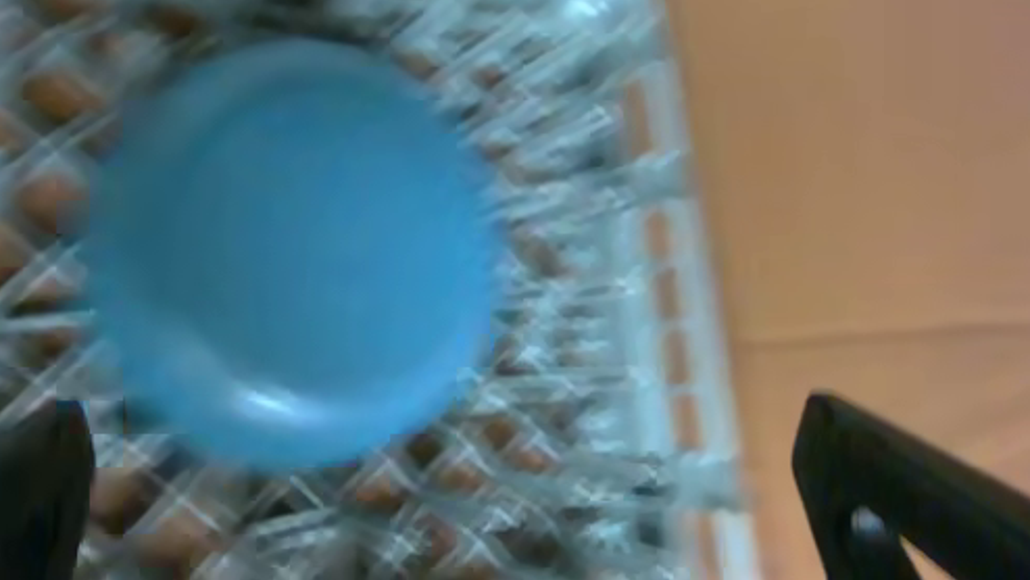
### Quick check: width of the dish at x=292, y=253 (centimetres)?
Roughly 18.0 centimetres.

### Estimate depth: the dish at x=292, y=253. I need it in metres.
I'd say 0.276 metres.

